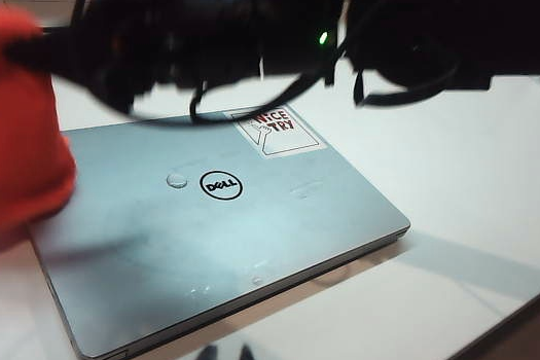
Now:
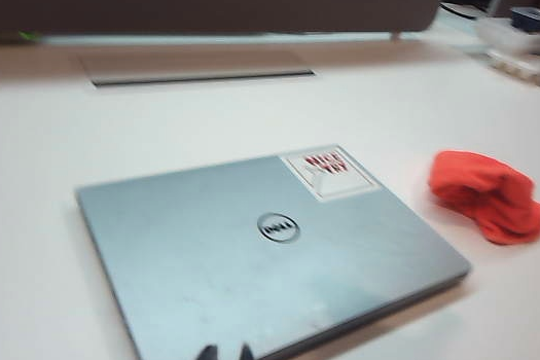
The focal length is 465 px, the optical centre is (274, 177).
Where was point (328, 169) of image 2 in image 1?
[274, 126]
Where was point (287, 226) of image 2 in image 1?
[230, 184]
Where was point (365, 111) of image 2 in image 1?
hidden
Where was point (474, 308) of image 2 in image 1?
[412, 263]
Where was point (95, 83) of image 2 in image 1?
hidden
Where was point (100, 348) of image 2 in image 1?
[24, 309]
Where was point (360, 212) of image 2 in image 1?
[305, 170]
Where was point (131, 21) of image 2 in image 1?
out of view
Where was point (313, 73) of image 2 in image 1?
hidden
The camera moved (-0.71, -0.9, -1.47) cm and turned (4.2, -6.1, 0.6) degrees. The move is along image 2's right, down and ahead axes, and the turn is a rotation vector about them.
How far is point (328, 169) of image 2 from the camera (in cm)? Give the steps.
Match in image 1: (274, 126)
Lens distortion: small
Corrected for the turn = (274, 126) rotated by (-4.2, 6.1, -0.6) degrees = (323, 160)
Shift in y = 160 - 169 = -9 px, too small to triangulate
Estimated depth ≈ 55.8 cm
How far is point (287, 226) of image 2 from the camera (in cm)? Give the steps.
Match in image 1: (230, 184)
Lens distortion: small
Corrected for the turn = (230, 184) rotated by (-4.2, 6.1, -0.6) degrees = (280, 218)
Shift in y = 218 - 226 = -8 px, too small to triangulate
Estimated depth ≈ 46.2 cm
